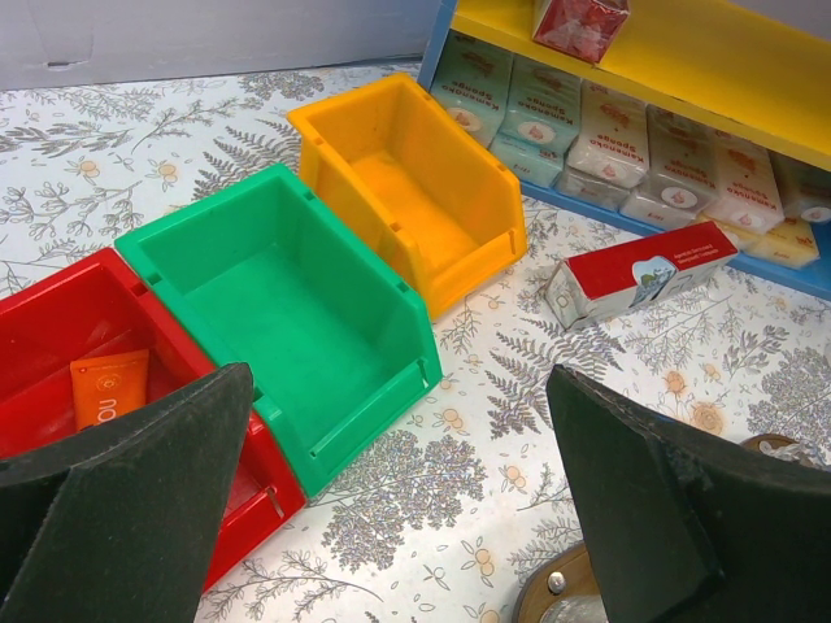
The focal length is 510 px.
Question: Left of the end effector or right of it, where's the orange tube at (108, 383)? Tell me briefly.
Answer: Going by the photo, left.

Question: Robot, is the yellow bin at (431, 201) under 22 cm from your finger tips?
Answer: nope

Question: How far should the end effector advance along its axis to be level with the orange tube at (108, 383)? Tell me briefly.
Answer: Roughly 8.4 cm.

